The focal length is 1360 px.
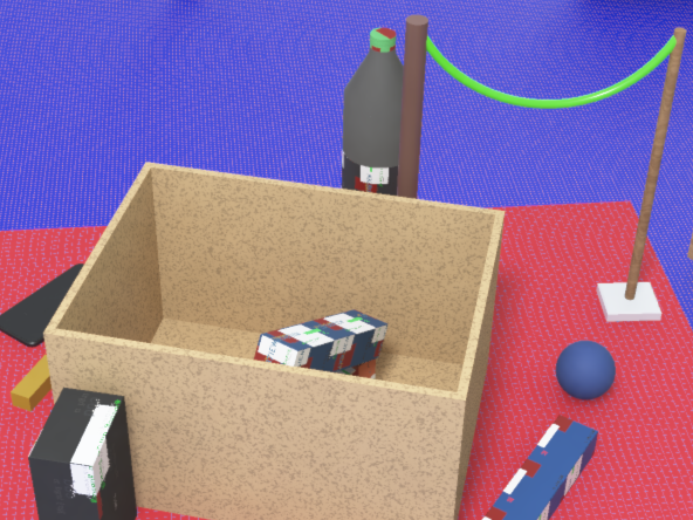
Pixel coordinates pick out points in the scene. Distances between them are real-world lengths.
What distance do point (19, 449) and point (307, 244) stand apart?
38.4 cm

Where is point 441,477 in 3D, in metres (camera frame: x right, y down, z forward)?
(0.090, 0.204, 1.277)

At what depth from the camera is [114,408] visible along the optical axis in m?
1.270

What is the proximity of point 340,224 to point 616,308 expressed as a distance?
37.9cm

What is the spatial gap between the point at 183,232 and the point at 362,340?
0.262 meters

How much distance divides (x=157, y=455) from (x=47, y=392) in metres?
0.241

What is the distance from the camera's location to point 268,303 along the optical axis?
5.191 ft

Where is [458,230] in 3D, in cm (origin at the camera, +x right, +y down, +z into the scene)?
(12.0, -3.2, 146.3)

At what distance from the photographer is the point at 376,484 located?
1.301 meters

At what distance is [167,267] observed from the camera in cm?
158.1

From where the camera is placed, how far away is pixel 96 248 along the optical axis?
1379 mm

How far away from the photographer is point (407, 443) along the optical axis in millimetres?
1259

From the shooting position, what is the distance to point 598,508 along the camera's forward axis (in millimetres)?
1407

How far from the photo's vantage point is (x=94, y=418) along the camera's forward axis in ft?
4.128

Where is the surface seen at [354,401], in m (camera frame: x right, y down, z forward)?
(0.007, 0.129, 1.242)

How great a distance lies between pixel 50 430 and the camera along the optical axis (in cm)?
124.5

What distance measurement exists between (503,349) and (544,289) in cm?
13.0
